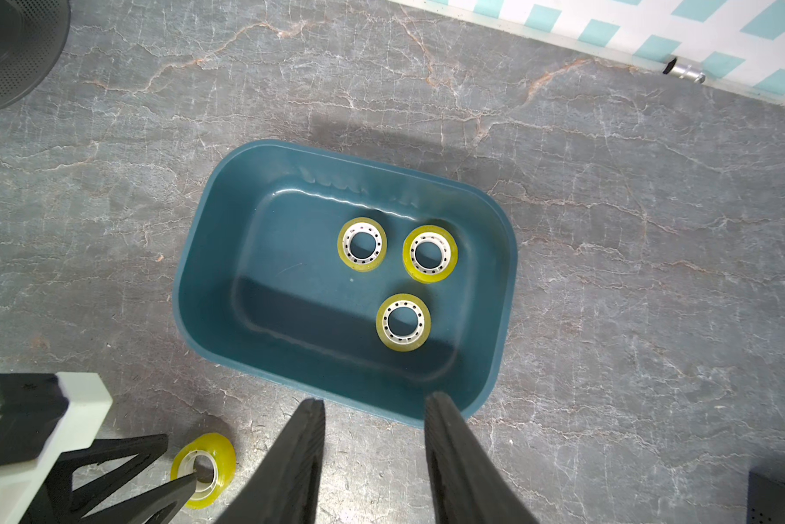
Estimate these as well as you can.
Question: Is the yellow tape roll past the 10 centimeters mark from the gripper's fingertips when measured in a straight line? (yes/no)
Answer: Yes.

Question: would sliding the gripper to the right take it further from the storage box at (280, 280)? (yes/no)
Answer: Yes.

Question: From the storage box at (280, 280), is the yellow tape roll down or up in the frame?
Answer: down

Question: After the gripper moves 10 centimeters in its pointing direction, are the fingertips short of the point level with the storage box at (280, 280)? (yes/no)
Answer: Yes.

